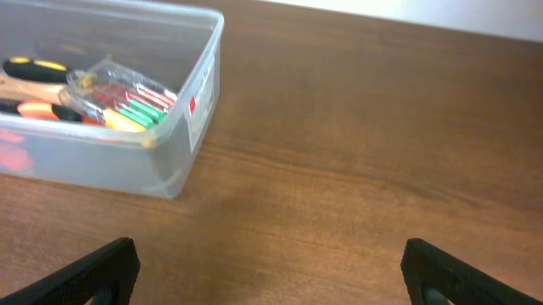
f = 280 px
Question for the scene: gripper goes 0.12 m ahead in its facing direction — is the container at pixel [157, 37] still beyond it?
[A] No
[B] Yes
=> B
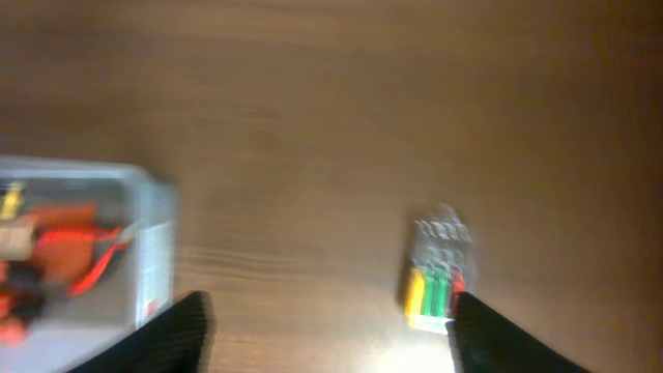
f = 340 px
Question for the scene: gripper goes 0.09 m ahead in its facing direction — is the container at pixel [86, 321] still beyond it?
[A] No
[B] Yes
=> B
